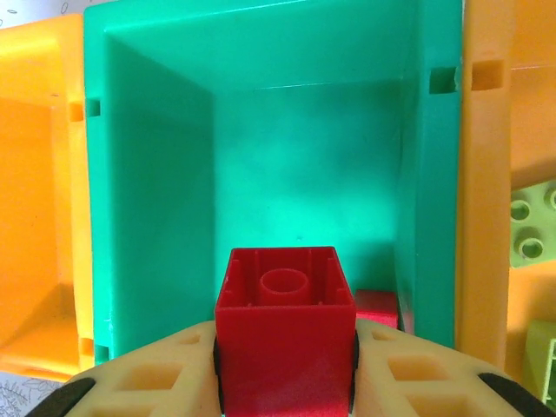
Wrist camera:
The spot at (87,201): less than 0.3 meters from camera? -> yes
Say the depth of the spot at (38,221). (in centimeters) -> It's roughly 20.8 centimeters from the lens.
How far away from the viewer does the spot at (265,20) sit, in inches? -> Maybe 4.3 inches.
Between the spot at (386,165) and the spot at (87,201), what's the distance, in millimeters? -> Estimated: 127 millimeters.
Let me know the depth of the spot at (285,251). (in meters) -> 0.102 meters or so.
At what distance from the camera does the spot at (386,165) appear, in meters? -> That's 0.161 meters.
